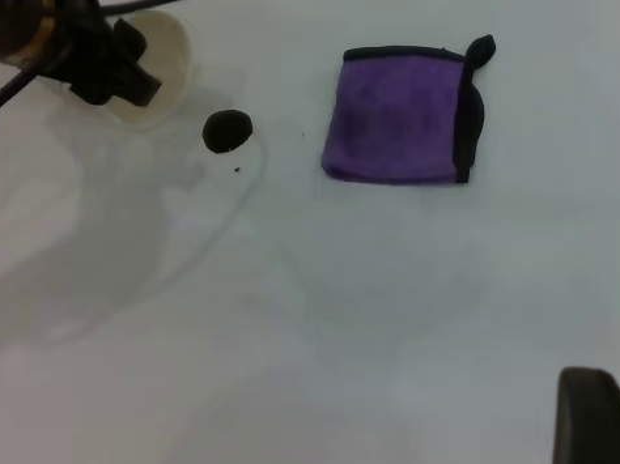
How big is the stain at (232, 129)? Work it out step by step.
Real size ≈ 3.8 cm
Opposite edges: (202, 136), (251, 126)
Size in pixels = √((251 − 202)² + (136 − 126)²) = 50 px
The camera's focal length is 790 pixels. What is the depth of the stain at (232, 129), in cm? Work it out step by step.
Depth = focal length × real size / size in pixels = 790 × 3.8 / 50 = 60.0 cm
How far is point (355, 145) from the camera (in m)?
0.585
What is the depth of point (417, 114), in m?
0.595
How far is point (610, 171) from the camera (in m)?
0.568
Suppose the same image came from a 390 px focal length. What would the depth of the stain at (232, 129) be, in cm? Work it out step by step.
Depth = focal length × real size / size in pixels = 390 × 3.8 / 50 = 29.6 cm
